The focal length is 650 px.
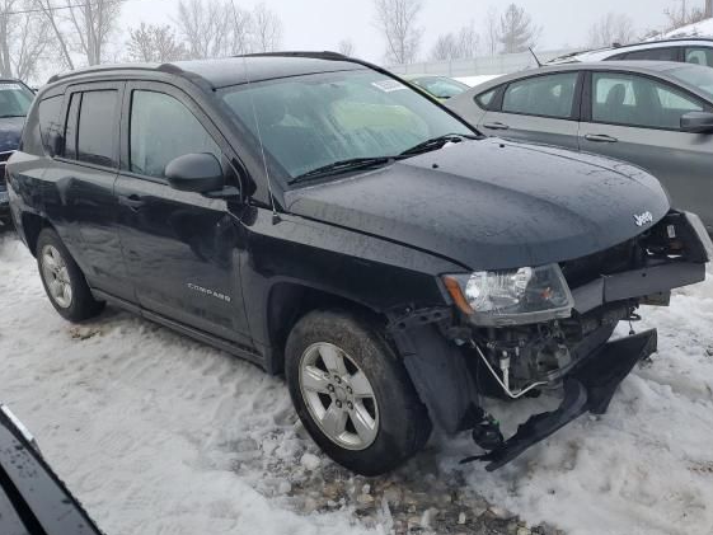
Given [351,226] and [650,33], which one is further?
[650,33]

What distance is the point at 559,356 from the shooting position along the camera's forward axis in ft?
8.80

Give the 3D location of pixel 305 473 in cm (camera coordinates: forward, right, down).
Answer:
(309, -24, 98)

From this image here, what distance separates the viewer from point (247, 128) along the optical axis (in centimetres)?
320

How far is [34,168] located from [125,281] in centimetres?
136

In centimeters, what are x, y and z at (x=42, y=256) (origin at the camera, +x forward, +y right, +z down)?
(511, -248, -9)

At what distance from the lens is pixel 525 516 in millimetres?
2694

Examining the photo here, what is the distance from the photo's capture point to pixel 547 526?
2.63 m

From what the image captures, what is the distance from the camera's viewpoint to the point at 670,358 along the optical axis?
12.2 ft

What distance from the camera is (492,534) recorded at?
263 centimetres

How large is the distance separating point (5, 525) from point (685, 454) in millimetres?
2729

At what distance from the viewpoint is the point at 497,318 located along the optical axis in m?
2.43

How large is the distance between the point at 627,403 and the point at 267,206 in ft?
6.72

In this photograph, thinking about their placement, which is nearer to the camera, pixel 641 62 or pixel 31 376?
pixel 31 376

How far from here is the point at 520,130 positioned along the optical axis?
619cm

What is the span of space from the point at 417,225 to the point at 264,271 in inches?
33.2

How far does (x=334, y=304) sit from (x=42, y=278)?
3.40 metres

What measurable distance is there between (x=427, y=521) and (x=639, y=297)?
4.61ft

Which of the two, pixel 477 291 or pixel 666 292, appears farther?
pixel 666 292

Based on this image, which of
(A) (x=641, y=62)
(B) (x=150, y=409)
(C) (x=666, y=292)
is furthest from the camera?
(A) (x=641, y=62)

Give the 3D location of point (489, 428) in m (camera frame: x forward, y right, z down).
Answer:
(2.72, 0.56, 0.67)

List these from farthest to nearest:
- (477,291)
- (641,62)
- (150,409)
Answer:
(641,62), (150,409), (477,291)

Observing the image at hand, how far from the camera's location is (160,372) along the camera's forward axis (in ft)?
13.6
